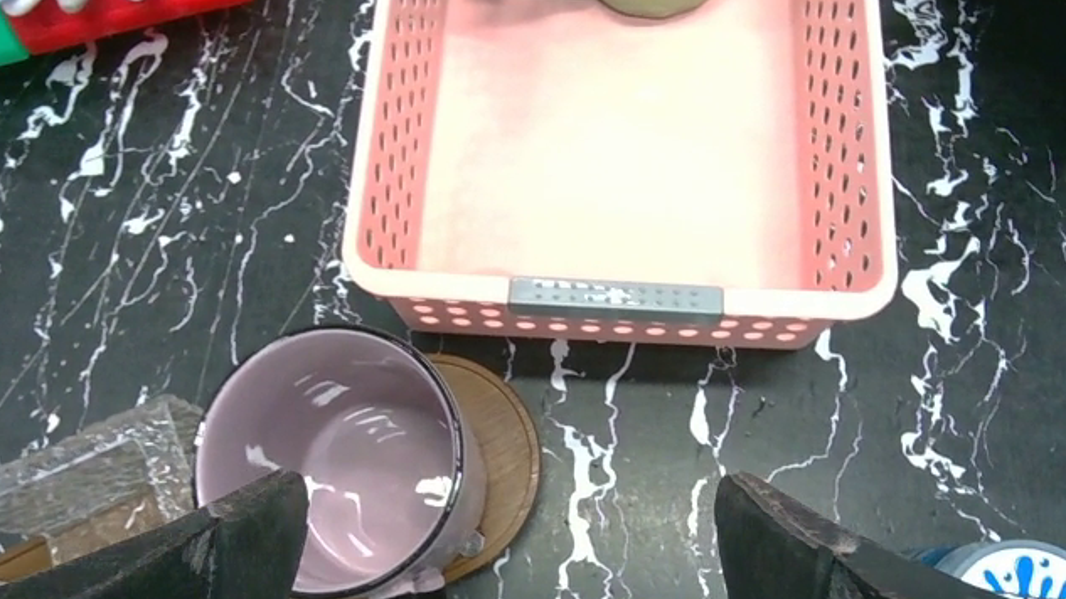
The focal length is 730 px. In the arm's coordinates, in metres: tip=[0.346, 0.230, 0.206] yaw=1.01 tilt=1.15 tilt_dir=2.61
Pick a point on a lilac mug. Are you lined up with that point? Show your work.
Lilac mug: pixel (332, 408)
Going straight down, the gripper lands at: (555, 557)
Offset right in the picture ≈ -0.085 m
Offset up in the picture ≈ 0.054 m
Picture right, in the arm's axes = (cos(yaw), sin(yaw)) = (cos(1.01), sin(1.01)) = (0.532, 0.847)
Picture up, in the arm's axes = (-sin(yaw), cos(yaw)) = (-0.847, 0.532)
Move = offset right * picture right + offset up * picture up = -0.085 * (0.532, 0.847) + 0.054 * (-0.847, 0.532) = (-0.091, -0.043) m
Goal = tip + move = (0.346, 0.230) + (-0.091, -0.043) = (0.255, 0.187) m
Length of the move = sqrt((-0.091)^2 + (-0.043)^2) = 0.101 m
Lined up (within 0.02 m)? 0.101 >= 0.02, so no
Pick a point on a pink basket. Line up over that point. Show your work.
Pink basket: pixel (620, 175)
Going straight down, the gripper lands at: (555, 557)
Offset right in the picture ≈ 0.036 m
Offset up in the picture ≈ 0.190 m
Picture right, in the arm's axes = (cos(yaw), sin(yaw)) = (cos(1.01), sin(1.01)) = (0.532, 0.847)
Picture up, in the arm's axes = (-sin(yaw), cos(yaw)) = (-0.847, 0.532)
Move = offset right * picture right + offset up * picture up = 0.036 * (0.532, 0.847) + 0.190 * (-0.847, 0.532) = (-0.142, 0.132) m
Goal = tip + move = (0.346, 0.230) + (-0.142, 0.132) = (0.204, 0.362) m
Length of the move = sqrt((-0.142)^2 + 0.132^2) = 0.194 m
Already lined up (within 0.02 m)? 0.194 >= 0.02, so no
